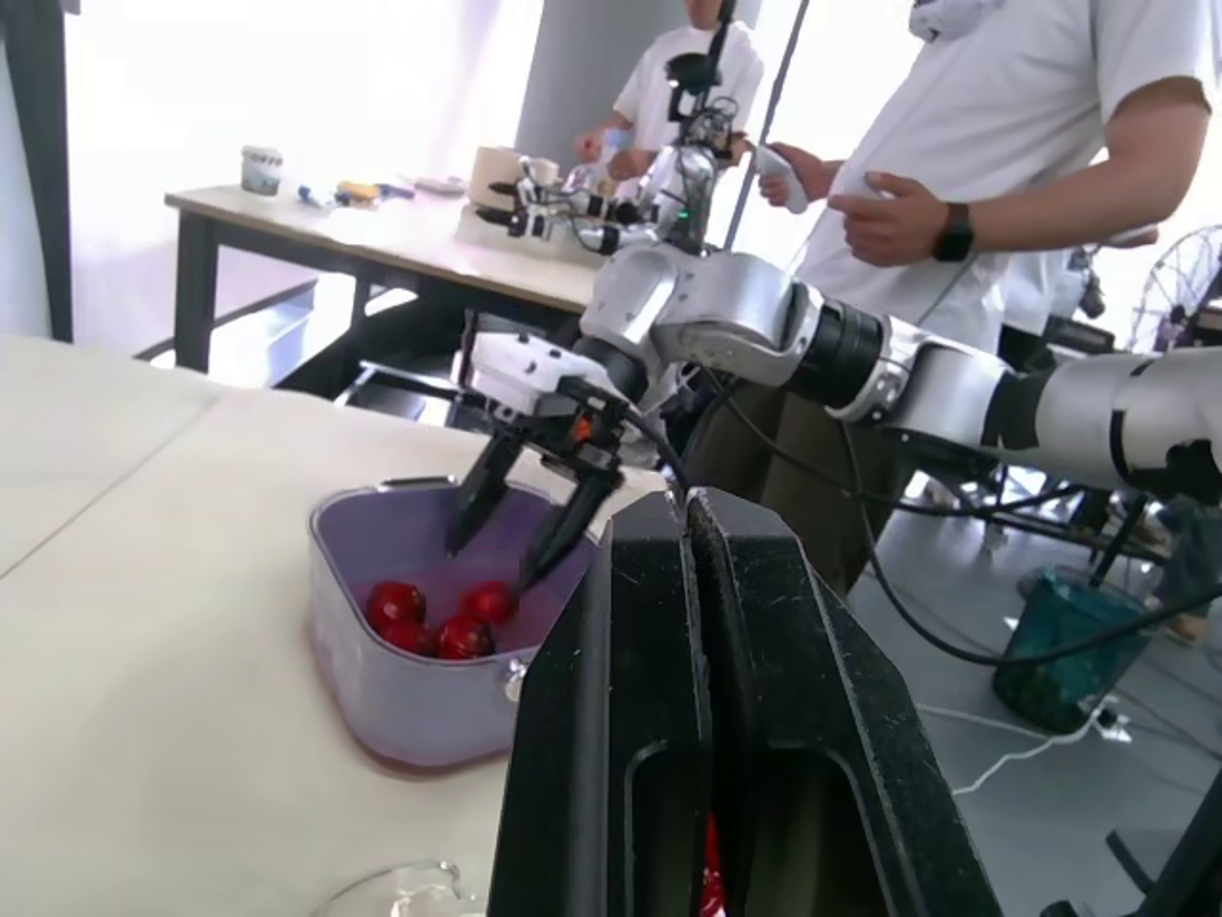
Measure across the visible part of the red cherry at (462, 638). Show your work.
Real size ~ 2.6 cm
Endpoints: (440, 638), (493, 638)
Size in the image = 493 - 440 = 53 px
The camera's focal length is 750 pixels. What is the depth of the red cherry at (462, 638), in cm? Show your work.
Depth = focal length * real size / size in the image = 750 * 2.6 / 53 = 36.8 cm
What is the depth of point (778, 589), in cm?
6.9
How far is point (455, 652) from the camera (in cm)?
36.0
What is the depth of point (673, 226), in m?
0.446
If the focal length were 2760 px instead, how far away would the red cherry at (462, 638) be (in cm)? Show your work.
Depth = focal length * real size / size in the image = 2760 * 2.6 / 53 = 135.4 cm
